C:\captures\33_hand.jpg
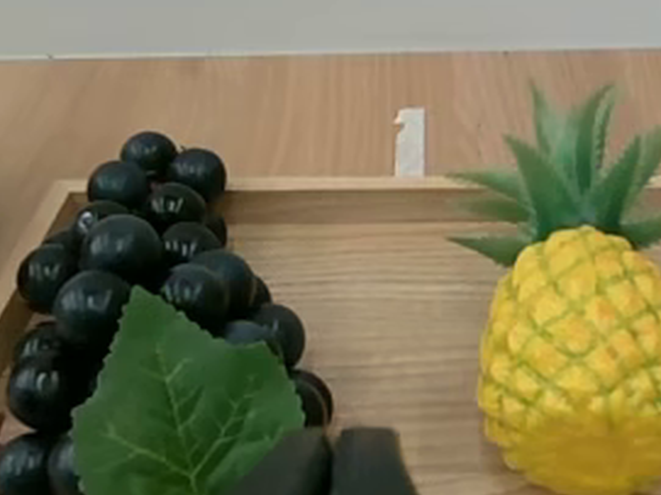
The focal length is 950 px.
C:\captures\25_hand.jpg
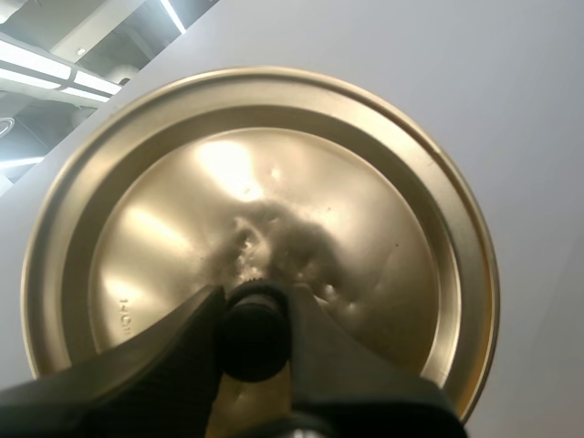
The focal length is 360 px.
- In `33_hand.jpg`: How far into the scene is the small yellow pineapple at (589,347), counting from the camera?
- 8.5 inches
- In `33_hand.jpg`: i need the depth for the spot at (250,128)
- 17.1 inches
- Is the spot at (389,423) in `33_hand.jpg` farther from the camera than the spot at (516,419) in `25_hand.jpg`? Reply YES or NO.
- NO
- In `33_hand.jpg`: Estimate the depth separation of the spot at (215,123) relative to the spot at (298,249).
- 3.8 inches
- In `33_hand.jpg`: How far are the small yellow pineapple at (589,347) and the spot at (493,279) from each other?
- 4.3 inches
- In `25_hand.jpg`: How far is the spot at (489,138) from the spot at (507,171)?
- 1.9 inches
